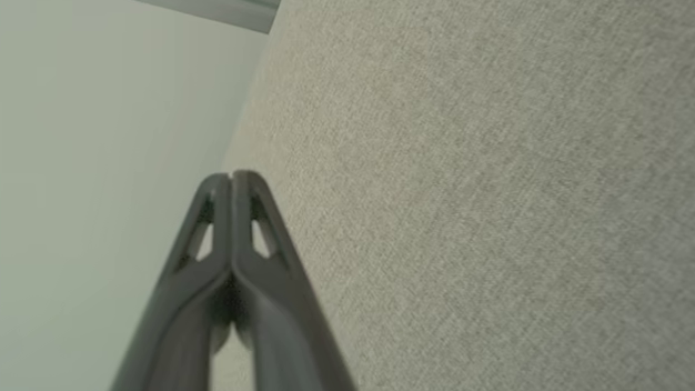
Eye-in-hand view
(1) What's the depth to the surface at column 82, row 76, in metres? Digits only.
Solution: 0.676
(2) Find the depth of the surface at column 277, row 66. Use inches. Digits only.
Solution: 15.8
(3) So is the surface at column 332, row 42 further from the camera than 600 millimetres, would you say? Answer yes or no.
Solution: No
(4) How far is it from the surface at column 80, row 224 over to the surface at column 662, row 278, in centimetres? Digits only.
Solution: 81.3
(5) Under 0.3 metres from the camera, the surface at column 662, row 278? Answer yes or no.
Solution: Yes
